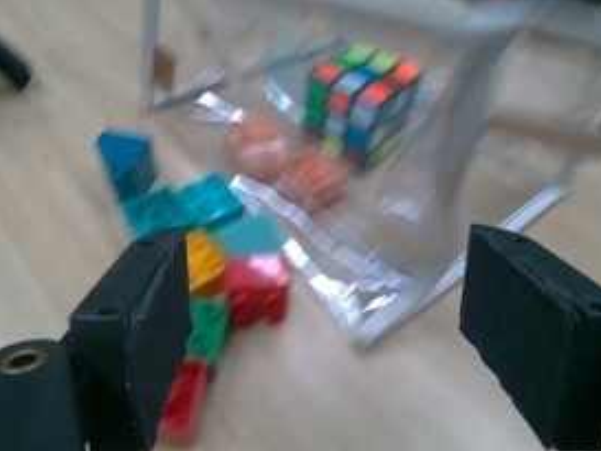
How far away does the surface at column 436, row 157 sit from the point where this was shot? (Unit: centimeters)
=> 13.9 centimeters
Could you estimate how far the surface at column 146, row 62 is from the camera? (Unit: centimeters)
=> 32.7 centimeters
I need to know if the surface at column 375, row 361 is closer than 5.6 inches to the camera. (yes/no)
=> no
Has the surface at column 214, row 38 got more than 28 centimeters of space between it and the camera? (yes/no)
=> yes
